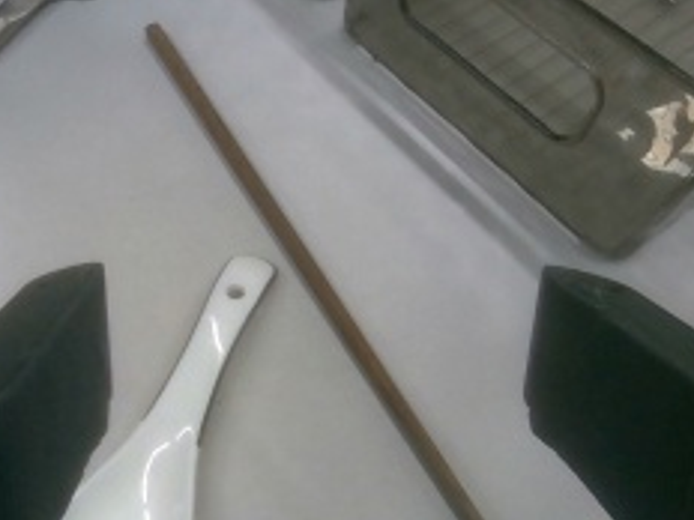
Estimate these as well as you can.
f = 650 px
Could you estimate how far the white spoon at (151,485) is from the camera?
173mm.
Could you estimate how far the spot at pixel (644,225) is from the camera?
219mm.
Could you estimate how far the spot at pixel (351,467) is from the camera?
194mm.
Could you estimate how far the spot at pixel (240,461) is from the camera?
191mm.
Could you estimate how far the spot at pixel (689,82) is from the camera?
177mm.
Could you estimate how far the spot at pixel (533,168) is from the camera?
238mm.
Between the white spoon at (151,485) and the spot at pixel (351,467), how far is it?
59mm.
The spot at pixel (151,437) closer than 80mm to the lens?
No.
